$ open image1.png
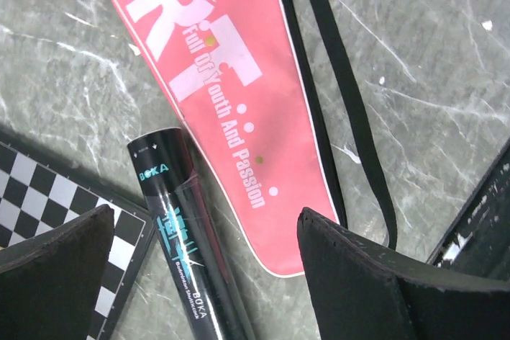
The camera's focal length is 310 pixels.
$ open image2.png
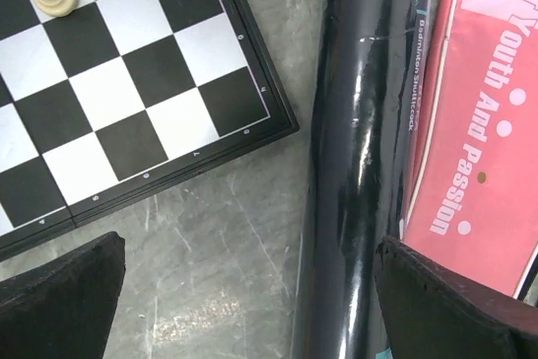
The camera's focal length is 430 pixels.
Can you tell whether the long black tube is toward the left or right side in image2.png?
right

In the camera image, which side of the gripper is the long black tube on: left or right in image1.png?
left

